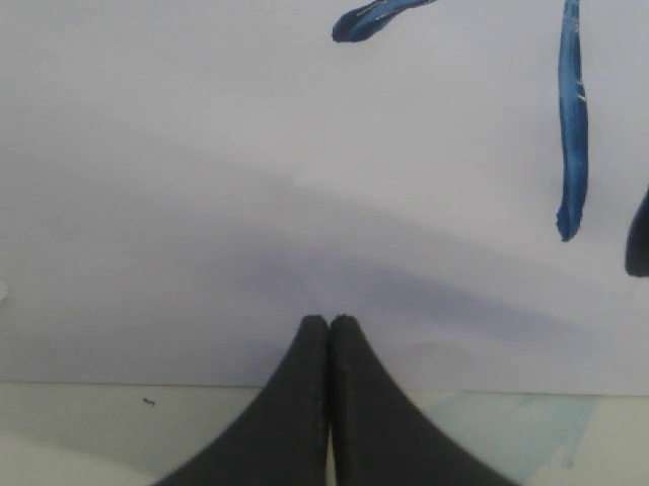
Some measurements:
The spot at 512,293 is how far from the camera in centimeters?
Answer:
The camera is 13.9cm from the spot at 512,293.
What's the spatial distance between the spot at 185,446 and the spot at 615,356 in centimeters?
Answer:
About 11.5cm, straight-line.
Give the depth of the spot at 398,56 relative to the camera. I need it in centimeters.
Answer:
Close to 15.5cm.
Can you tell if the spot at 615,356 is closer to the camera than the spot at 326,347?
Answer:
nope
